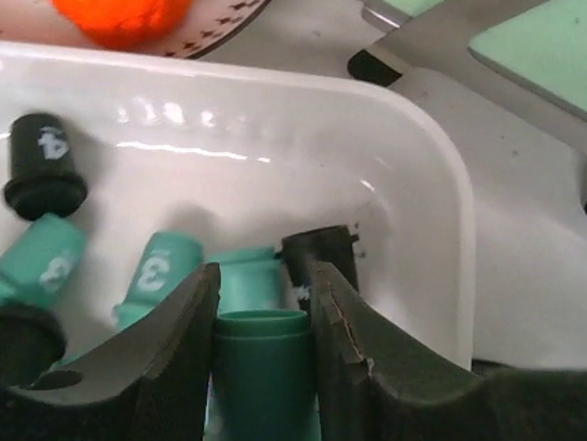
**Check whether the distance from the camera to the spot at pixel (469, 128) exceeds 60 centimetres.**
Nope.

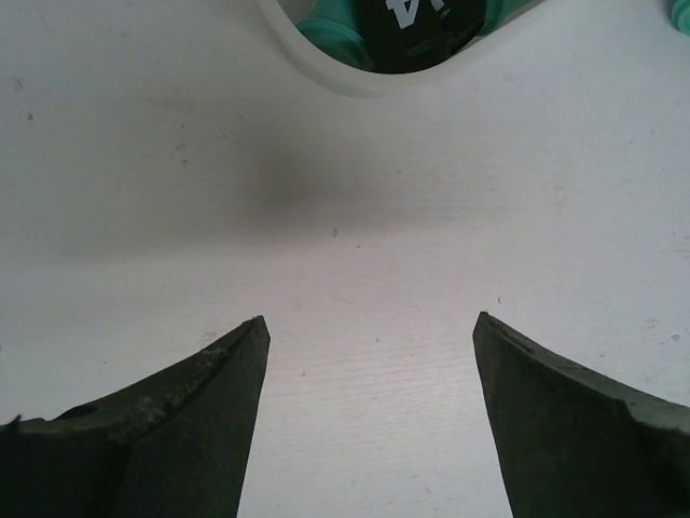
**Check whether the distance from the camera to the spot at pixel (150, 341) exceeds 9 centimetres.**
Yep.

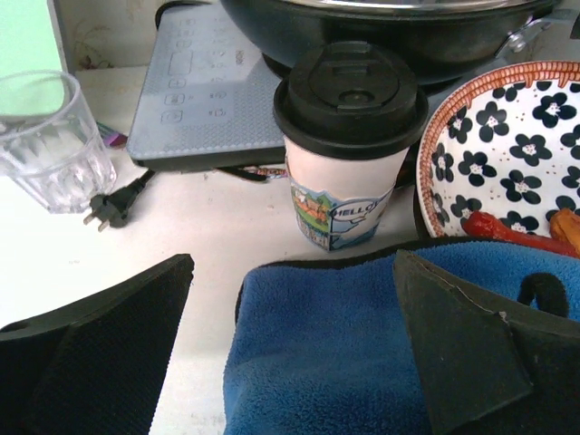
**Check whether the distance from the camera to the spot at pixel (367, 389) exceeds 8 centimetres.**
Yep.

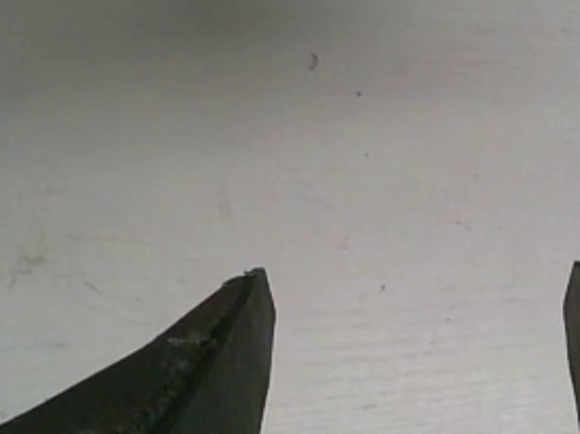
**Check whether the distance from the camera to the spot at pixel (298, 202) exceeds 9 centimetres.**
Yep.

